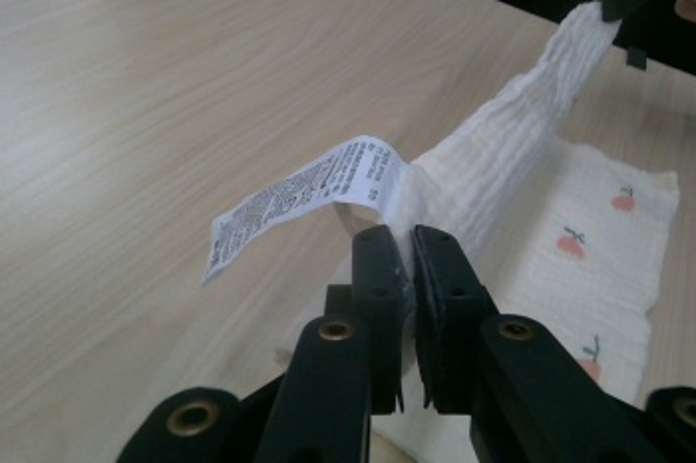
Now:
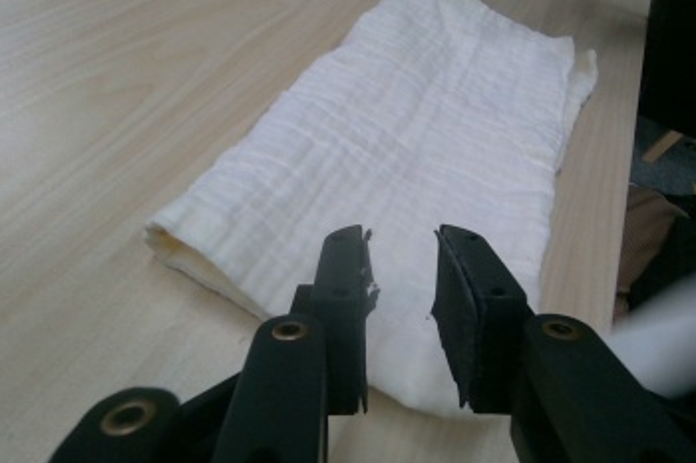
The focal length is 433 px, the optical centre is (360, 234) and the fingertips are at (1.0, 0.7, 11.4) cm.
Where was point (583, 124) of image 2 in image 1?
[672, 249]
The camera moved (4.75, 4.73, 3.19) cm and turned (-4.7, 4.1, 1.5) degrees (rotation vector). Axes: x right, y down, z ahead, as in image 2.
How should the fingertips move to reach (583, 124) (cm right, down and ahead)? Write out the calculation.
Match in image 1: (672, 249)
Lens distortion: small
With the camera's turn undone = (672, 249) rotated by (4.7, -4.1, -1.5) degrees = (627, 206)
Disparity in y = 206 - 124 = 82 px
Pixels from centre = 206 - 234 = -28 px
Depth = (focal length * move down - pixels from centre * move ahead) / disparity = (433 * 4.73 - (-28) * 3.19) / 82 = (2048.09 - (-89.32)) / 82 = 2137.41 / 82 = 26.1 cm
Right of the camera: about 13.6 cm
Down from the camera: about -6.7 cm
Offset = (right, down, depth) - fingertips = (13.6, -6.7, 26.1) - (1.0, 0.7, 11.4) = (12.6, -7.4, 14.7) cm
Between the fingers? no
